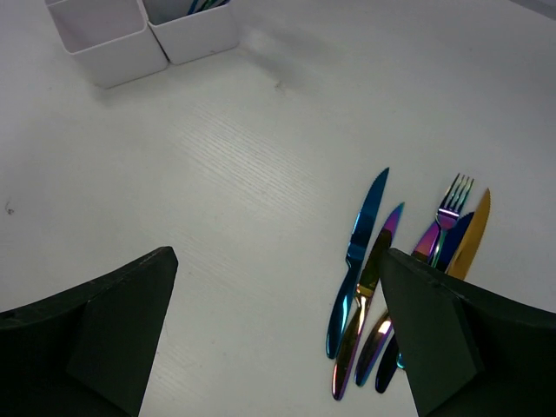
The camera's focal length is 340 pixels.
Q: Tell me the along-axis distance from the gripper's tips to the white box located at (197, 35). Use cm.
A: That'd be 32.9 cm.
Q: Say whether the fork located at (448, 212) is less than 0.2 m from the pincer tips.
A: No
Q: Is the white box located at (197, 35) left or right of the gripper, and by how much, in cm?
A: It comes to 9.3 cm to the left.
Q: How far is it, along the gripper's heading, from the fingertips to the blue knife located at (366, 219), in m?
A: Approximately 0.155 m.
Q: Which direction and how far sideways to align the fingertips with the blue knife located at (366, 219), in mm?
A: Probably 99 mm to the right.
